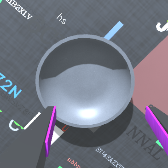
Which way is the bowl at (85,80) from the fingertips, left or right, and how far? Use cm.
That's 0.8 centimeters to the left.
How far forward until the jaws are level with the bowl? Use cm.
Estimated 6.8 centimeters.
